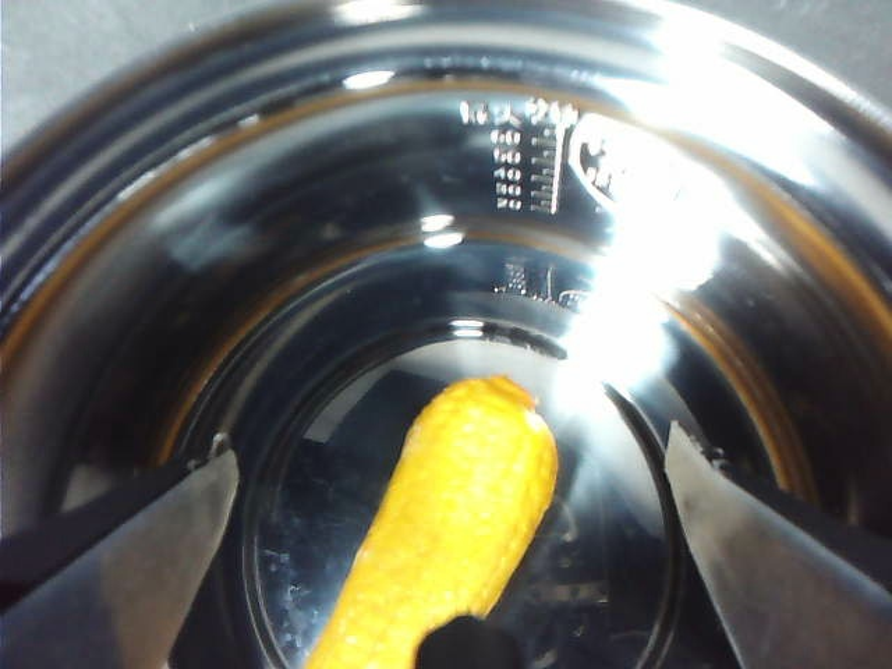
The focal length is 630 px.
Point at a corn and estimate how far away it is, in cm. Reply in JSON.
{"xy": [468, 494], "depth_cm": 15.0}
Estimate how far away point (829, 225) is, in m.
0.13
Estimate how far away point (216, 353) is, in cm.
18.9
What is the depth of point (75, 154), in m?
0.13
